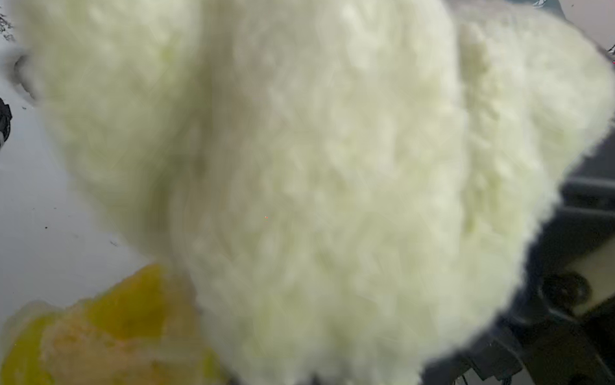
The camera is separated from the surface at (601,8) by 574 millimetres.
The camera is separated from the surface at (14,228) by 306 millimetres.
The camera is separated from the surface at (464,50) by 56 millimetres.
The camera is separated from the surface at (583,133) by 76 millimetres.
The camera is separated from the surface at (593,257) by 116 millimetres.
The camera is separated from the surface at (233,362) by 65 millimetres.
